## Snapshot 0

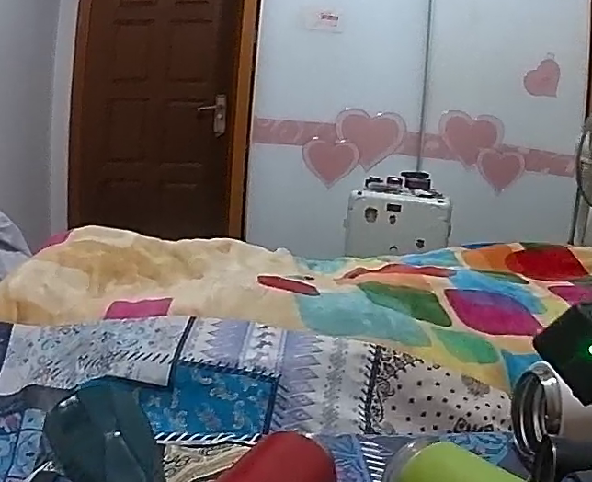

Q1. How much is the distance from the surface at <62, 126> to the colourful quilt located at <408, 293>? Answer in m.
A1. 2.44 m

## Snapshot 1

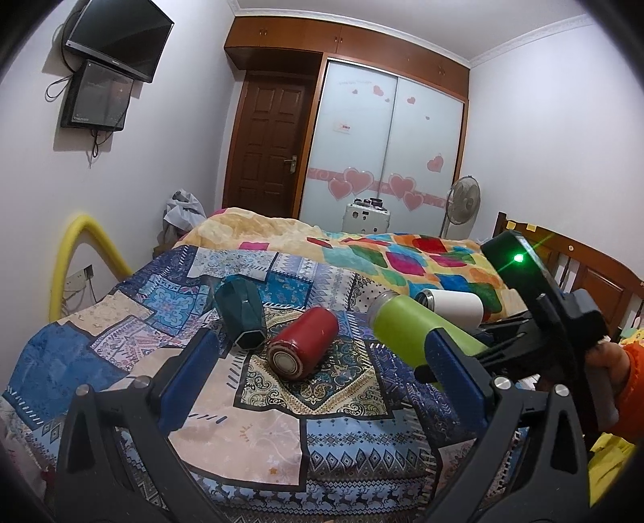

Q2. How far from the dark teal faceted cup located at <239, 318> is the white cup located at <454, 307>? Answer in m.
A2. 0.37 m

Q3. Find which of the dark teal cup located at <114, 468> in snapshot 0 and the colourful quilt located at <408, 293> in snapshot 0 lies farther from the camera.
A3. the colourful quilt

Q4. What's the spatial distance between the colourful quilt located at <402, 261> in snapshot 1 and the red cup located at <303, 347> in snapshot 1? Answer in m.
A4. 0.77 m

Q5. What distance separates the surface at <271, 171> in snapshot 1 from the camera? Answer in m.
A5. 2.71 m

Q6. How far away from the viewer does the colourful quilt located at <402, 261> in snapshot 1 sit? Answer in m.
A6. 0.96 m

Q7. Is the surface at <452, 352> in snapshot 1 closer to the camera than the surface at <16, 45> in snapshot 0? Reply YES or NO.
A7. YES

